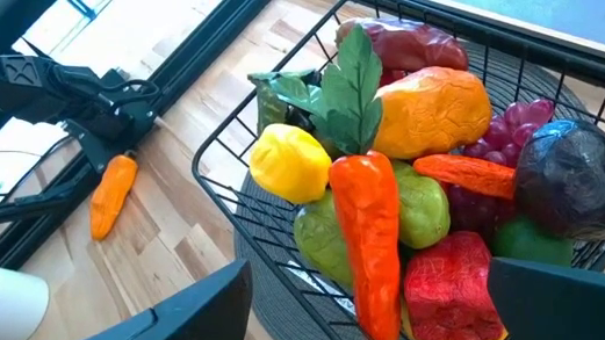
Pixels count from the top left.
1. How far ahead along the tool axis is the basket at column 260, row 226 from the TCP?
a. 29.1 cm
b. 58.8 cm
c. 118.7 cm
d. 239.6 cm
a. 29.1 cm
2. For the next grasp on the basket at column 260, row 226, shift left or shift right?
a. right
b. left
b. left
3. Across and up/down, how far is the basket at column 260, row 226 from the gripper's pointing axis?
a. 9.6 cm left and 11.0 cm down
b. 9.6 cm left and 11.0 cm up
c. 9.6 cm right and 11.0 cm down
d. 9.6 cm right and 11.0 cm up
a. 9.6 cm left and 11.0 cm down
